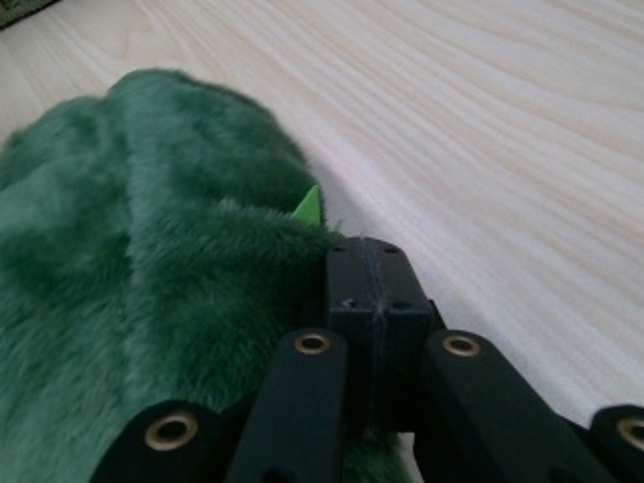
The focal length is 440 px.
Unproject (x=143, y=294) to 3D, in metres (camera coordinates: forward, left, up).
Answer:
(0.091, 0.037, -0.011)

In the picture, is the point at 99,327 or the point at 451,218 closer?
the point at 99,327

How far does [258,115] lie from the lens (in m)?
0.17

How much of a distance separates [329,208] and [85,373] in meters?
0.10

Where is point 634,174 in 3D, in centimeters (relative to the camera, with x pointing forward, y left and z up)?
(15.2, -10.9, 2.4)

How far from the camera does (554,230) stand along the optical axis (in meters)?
0.15

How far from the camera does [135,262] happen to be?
0.10 metres

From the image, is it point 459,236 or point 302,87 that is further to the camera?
point 302,87

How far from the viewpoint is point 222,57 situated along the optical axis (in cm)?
21.9

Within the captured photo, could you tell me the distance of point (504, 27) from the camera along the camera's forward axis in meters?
0.20

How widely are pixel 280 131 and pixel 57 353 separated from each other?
11.8 centimetres

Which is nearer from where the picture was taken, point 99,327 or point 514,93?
point 99,327

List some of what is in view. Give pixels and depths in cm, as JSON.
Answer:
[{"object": "plush toy", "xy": [95, 302], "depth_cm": 9.5}]

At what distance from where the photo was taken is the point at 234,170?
127 mm

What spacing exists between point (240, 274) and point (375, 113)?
11.6 cm

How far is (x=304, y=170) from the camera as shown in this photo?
15.7 centimetres

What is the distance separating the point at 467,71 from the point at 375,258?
132mm

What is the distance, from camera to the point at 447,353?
0.225 ft
